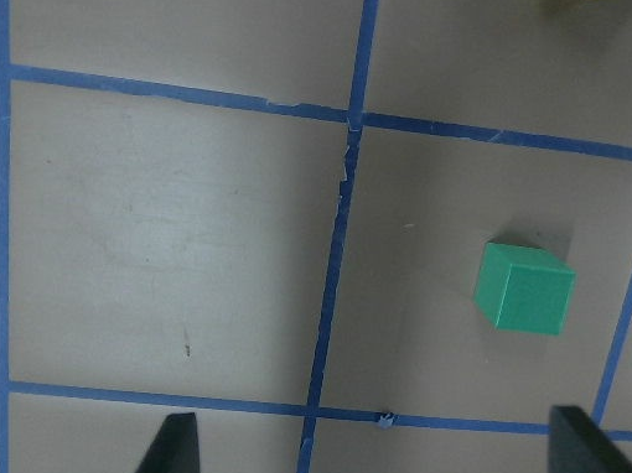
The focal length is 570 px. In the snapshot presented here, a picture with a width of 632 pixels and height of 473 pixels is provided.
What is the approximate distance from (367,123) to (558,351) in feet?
0.803

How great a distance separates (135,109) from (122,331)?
169 millimetres

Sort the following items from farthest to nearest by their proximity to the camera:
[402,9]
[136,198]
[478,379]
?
[478,379] → [136,198] → [402,9]

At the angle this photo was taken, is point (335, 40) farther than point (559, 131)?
No

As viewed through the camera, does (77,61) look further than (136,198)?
No

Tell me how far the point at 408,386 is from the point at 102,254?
26.1cm

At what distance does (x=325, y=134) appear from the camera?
0.407 meters

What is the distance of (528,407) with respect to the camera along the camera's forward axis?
19.01 inches

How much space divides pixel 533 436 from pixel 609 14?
0.341 meters

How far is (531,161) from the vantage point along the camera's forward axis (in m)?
0.420

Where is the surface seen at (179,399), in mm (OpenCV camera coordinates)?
(-109, 130, 464)

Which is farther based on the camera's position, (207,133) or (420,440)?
(420,440)

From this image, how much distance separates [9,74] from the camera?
385 millimetres

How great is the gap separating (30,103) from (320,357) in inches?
11.04

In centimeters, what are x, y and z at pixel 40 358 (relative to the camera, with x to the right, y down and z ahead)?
(-21.2, 9.4, 44.8)

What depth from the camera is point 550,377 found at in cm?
47.5

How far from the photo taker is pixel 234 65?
0.390 m

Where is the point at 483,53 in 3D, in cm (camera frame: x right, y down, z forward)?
(11.7, -12.8, 39.5)

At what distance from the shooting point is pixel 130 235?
1.385 ft

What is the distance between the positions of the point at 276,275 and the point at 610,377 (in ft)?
0.953

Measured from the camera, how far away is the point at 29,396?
1.498ft

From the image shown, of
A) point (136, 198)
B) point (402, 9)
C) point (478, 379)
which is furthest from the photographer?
point (478, 379)

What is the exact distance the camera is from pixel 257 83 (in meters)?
0.394
